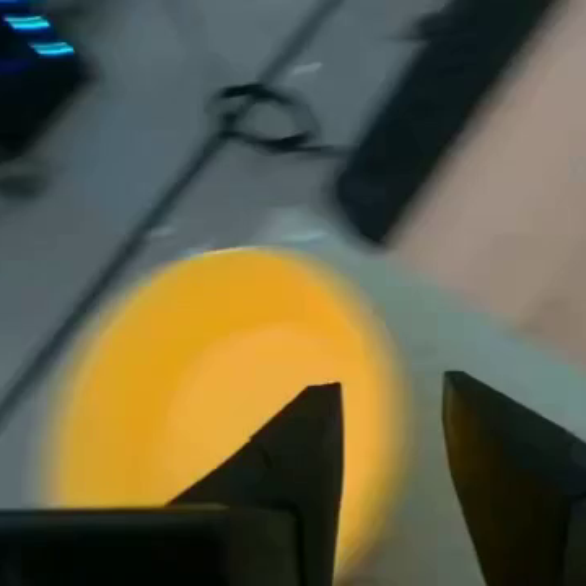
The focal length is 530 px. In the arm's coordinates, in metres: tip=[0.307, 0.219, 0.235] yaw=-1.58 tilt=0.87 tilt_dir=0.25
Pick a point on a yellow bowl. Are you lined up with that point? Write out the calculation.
Yellow bowl: pixel (244, 326)
Where the gripper would land, going straight down: (472, 507)
Offset right in the picture ≈ -0.069 m
Offset up in the picture ≈ 0.052 m
Picture right, in the arm's axes = (cos(yaw), sin(yaw)) = (cos(-1.58), sin(-1.58)) = (-0.009, -1.000)
Picture up, in the arm's axes = (-sin(yaw), cos(yaw)) = (1.000, -0.009)
Move = offset right × picture right + offset up × picture up = -0.069 × (-0.009, -1.000) + 0.052 × (1.000, -0.009) = (0.053, 0.069) m
Goal = tip + move = (0.307, 0.219) + (0.053, 0.069) = (0.360, 0.288) m
Distance to move = √(0.053² + 0.069²) = 0.087 m
Lined up (within 0.02 m)? 0.087 ≥ 0.02, so no
